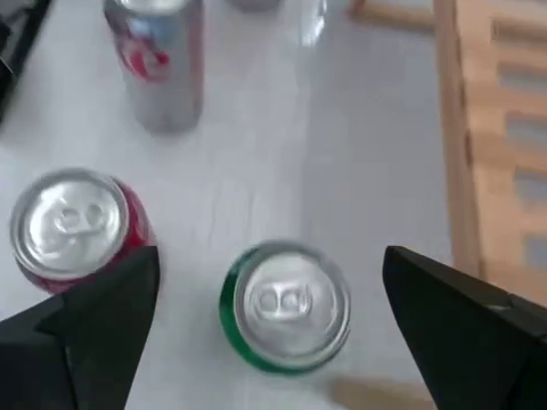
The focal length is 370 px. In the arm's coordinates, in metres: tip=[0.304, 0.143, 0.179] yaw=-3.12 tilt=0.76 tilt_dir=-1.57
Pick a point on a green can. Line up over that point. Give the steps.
Green can: pixel (284, 306)
Where the gripper would land: (260, 301)
Error right in the image ~ 0.011 m
Error up in the image ~ -0.002 m
Image right, in the arm's axes = (cos(yaw), sin(yaw)) = (cos(-3.12), sin(-3.12)) = (-1.000, -0.022)
Image up, in the arm's axes = (-sin(yaw), cos(yaw)) = (0.022, -1.000)
Move = error right * image right + error up * image up = 0.011 * (-1.000, -0.022) + (-0.002) * (0.022, -1.000) = (-0.011, 0.002) m
Target = tip + move = (0.304, 0.143) + (-0.011, 0.002) = (0.293, 0.145) m
Length of the move = sqrt((-0.011)**2 + 0.002**2) = 0.011 m
Already lined up (within 0.02 m)? 0.011 < 0.02, so yes
